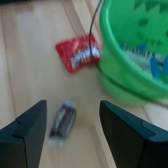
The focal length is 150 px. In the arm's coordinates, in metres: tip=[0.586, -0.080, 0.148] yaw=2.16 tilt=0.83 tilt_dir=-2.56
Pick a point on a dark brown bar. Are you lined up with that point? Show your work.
Dark brown bar: pixel (62, 120)
Where the gripper would land, going straight down: (69, 135)
Error right in the picture ≈ -0.011 m
Error up in the picture ≈ 0.021 m
Picture right, in the arm's axes = (cos(yaw), sin(yaw)) = (cos(2.16), sin(2.16)) = (-0.556, 0.831)
Picture up, in the arm's axes = (-sin(yaw), cos(yaw)) = (-0.831, -0.556)
Move = error right · picture right + error up · picture up = -0.011 · (-0.556, 0.831) + 0.021 · (-0.831, -0.556) = (-0.011, -0.021) m
Target = tip + move = (0.586, -0.080) + (-0.011, -0.021) = (0.575, -0.101) m
Length of the move = √((-0.011)² + (-0.021)²) = 0.024 m
Lined up (within 0.02 m)? 0.024 ≥ 0.02, so no
